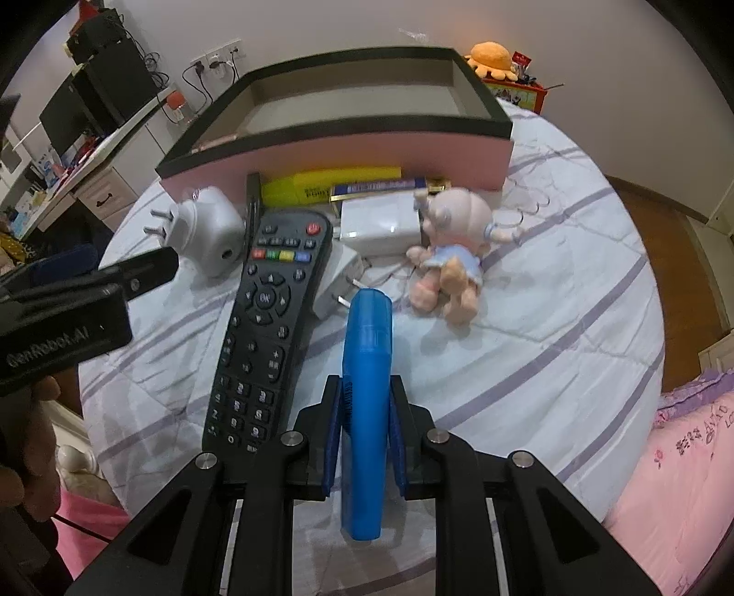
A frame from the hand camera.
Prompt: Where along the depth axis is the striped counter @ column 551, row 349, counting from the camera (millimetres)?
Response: 127mm.

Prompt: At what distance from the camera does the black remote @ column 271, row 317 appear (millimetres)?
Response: 131mm.

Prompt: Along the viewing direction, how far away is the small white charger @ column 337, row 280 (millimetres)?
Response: 148mm.

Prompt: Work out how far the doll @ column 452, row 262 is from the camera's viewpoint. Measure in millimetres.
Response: 111mm.

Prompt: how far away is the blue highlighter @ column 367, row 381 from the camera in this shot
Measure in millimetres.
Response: 102mm.

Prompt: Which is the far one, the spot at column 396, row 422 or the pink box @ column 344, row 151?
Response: The pink box @ column 344, row 151.

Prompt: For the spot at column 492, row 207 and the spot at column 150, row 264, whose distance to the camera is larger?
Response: The spot at column 492, row 207.

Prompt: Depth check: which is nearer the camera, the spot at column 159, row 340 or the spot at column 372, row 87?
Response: The spot at column 159, row 340.

